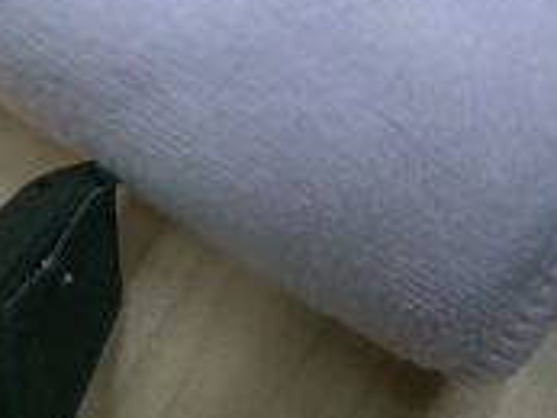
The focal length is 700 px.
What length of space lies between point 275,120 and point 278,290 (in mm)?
38

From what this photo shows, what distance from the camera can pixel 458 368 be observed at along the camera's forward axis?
0.10 m

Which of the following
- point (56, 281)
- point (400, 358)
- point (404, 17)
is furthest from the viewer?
point (400, 358)

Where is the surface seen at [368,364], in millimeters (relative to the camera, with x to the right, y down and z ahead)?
(15, 25, 117)

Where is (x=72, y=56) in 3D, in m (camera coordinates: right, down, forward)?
(-0.026, -0.020, 0.089)

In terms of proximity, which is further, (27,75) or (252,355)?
(252,355)

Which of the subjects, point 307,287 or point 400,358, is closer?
point 307,287

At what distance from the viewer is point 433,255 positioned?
0.295 ft

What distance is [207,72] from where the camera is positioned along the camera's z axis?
0.09 meters

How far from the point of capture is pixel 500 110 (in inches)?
3.68

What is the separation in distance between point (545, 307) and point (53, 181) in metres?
0.07

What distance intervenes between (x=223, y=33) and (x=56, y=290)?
0.126 feet

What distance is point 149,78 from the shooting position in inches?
3.50

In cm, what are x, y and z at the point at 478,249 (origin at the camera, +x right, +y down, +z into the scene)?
(2.6, 0.5, 9.0)

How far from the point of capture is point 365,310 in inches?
3.70

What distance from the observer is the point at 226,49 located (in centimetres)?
8.9

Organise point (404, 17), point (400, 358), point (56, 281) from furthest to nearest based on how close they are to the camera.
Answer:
point (400, 358)
point (404, 17)
point (56, 281)

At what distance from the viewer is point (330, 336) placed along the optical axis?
11.7 centimetres

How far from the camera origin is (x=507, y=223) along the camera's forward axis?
9.1 centimetres

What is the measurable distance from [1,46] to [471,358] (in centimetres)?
7.4

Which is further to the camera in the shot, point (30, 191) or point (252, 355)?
point (252, 355)

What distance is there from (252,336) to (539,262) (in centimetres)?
4.6
